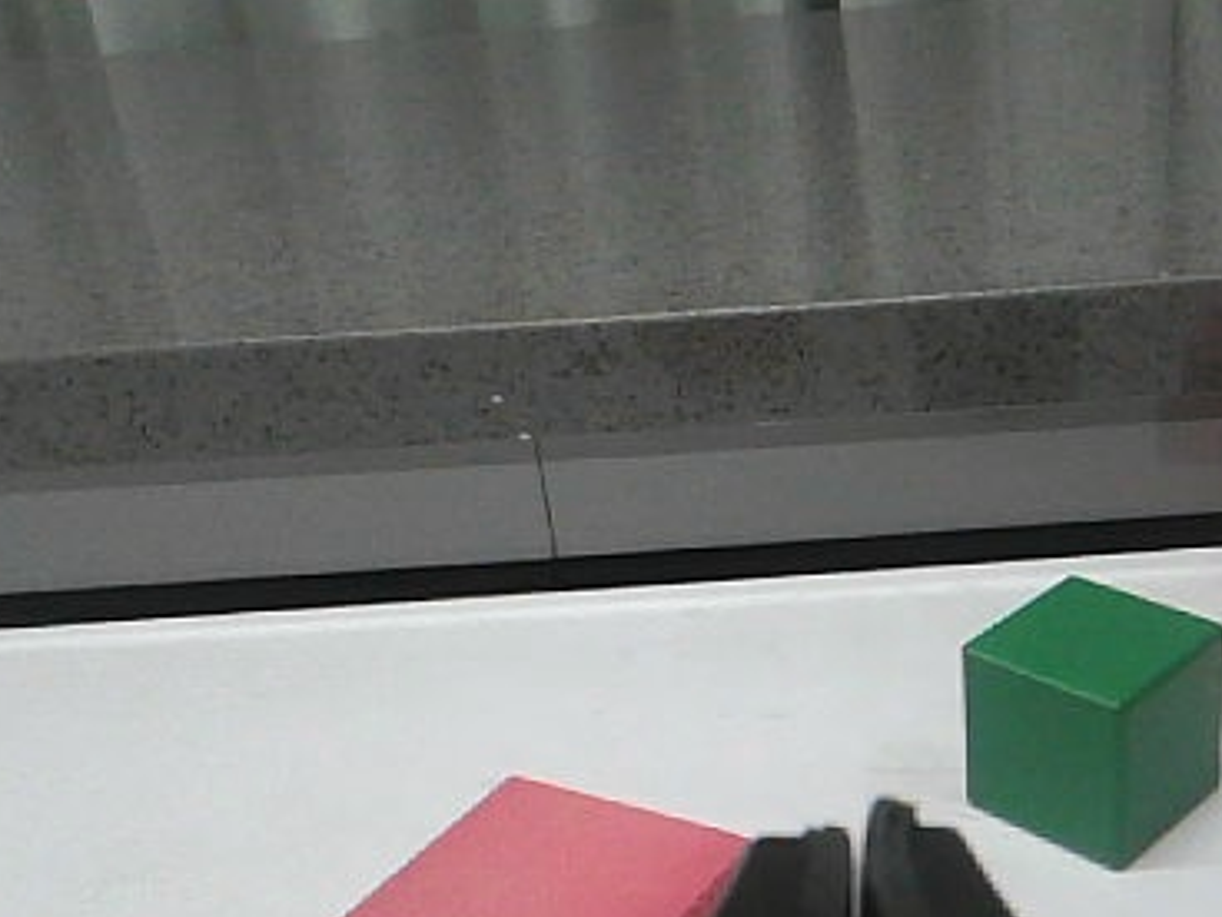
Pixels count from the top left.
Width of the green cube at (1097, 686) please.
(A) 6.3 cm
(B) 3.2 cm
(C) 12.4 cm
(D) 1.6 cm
A
